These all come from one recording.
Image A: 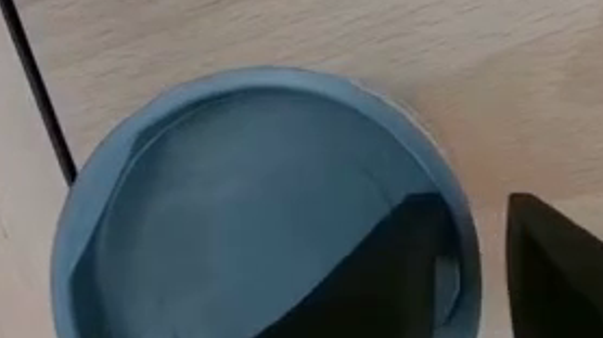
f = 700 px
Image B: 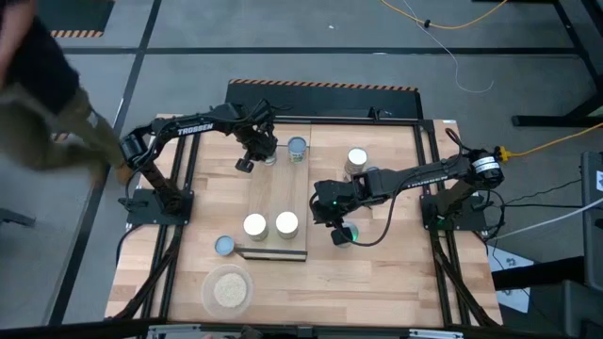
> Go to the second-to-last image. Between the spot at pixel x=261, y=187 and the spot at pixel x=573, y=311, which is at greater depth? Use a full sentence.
Comparing the spot at pixel x=261, y=187 with the spot at pixel x=573, y=311, the object at greater depth is the spot at pixel x=261, y=187.
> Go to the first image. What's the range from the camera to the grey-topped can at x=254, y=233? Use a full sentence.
The grey-topped can at x=254, y=233 appears at a camera distance of 11.8cm.
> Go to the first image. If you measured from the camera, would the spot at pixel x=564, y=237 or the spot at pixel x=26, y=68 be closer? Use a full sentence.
Of the two, the spot at pixel x=564, y=237 and the spot at pixel x=26, y=68, the one nearest the camera is the spot at pixel x=564, y=237.
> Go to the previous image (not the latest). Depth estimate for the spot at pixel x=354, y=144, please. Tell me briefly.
The depth of the spot at pixel x=354, y=144 is 11.1cm.
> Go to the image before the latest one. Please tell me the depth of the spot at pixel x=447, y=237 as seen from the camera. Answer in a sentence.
The distance from the camera to the spot at pixel x=447, y=237 comes out to 10.2cm.
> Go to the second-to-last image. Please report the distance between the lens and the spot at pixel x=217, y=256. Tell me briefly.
The spot at pixel x=217, y=256 is at a depth of 12.0cm.
